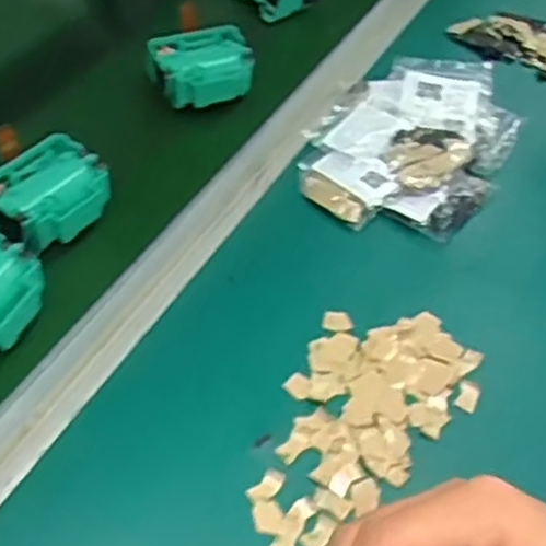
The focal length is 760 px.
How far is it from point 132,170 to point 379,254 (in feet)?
0.95

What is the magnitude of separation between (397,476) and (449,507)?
0.16 metres

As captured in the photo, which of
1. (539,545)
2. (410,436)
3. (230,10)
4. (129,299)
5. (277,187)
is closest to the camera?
(539,545)

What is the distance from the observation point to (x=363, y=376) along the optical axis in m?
0.45

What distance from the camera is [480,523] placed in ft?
0.85

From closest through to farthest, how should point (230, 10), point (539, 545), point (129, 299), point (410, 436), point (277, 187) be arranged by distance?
point (539, 545) < point (410, 436) < point (129, 299) < point (277, 187) < point (230, 10)

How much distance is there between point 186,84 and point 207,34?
0.205 feet

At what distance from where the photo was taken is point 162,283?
497 mm

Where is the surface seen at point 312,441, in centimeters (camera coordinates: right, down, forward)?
(2.2, 9.3, 42.6)

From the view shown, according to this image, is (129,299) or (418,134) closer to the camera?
(129,299)

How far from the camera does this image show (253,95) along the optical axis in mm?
618

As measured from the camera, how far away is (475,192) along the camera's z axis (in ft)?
1.82

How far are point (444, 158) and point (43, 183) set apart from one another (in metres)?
0.28

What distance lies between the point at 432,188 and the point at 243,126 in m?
0.18

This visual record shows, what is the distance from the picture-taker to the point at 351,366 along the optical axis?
46.0 centimetres

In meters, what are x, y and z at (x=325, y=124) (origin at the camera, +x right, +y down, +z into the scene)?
(0.040, -0.114, 0.582)

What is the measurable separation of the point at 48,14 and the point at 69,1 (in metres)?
0.03

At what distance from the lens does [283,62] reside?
2.053 ft

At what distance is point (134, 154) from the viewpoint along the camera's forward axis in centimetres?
71.1

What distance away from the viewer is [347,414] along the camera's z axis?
0.44m

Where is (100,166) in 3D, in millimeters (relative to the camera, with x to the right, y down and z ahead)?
(-117, -72, 510)

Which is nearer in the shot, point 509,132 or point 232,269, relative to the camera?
point 232,269

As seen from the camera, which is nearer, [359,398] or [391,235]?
[359,398]
